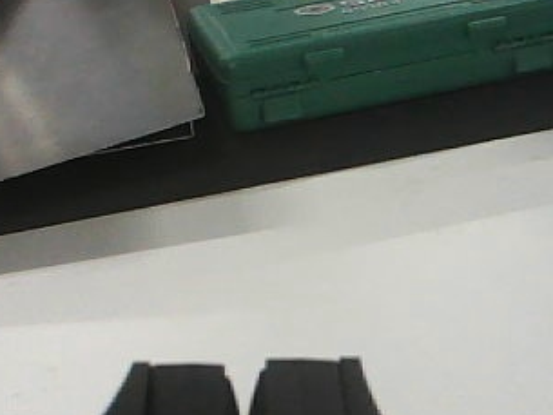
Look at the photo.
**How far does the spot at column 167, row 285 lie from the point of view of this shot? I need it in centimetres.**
65.1

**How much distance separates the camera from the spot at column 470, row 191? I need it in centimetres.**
73.2

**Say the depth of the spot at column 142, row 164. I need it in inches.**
32.4

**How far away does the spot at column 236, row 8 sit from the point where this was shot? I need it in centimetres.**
98.0

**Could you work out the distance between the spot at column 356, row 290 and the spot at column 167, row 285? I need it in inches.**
5.5

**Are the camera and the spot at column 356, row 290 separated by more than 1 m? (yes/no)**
no

